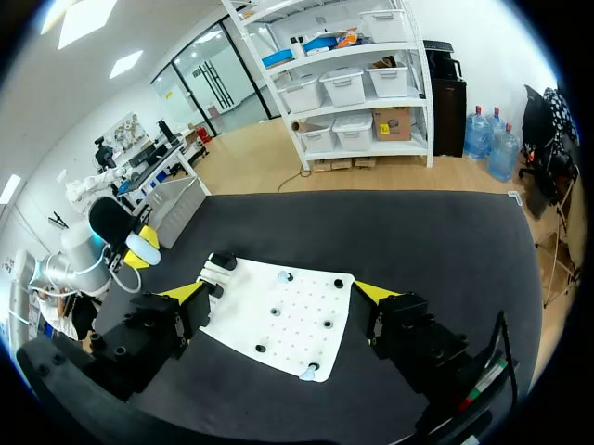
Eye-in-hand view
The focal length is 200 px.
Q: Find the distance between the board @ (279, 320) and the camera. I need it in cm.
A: It's about 26 cm away.
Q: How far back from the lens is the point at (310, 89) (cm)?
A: Depth: 119 cm.
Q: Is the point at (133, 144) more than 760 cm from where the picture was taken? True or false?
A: false
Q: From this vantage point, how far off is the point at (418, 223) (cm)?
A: Depth: 28 cm.
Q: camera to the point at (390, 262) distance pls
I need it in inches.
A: Depth: 10 in.
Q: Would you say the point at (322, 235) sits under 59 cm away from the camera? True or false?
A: true
